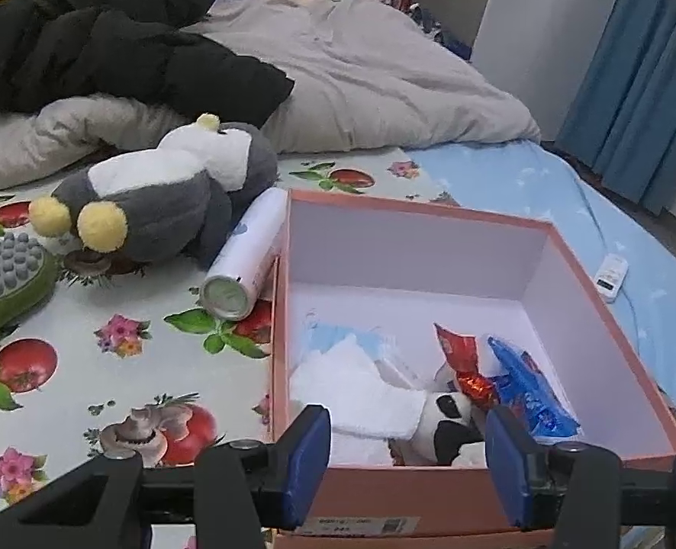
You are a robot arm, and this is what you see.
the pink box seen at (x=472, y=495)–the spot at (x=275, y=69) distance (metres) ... 0.6
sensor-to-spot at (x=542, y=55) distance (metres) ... 2.2
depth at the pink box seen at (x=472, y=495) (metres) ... 0.4
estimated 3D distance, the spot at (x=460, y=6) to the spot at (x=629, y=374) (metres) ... 2.0
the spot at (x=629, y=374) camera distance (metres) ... 0.5
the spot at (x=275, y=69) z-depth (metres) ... 0.8
